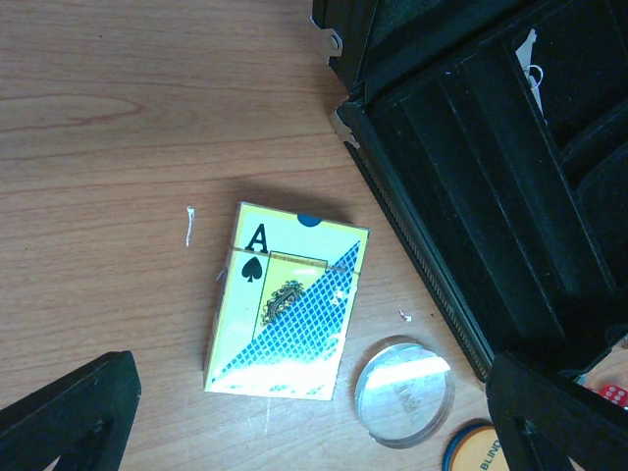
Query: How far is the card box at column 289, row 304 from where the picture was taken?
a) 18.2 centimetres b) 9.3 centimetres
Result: a)
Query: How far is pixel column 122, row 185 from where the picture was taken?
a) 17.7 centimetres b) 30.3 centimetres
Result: a)
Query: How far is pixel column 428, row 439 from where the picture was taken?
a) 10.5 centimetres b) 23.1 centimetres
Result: b)
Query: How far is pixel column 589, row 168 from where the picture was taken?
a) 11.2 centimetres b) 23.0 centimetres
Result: b)
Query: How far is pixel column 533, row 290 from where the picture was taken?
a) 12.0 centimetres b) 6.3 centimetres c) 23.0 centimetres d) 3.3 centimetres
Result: c)
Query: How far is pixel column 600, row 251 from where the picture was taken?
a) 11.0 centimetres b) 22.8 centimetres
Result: b)
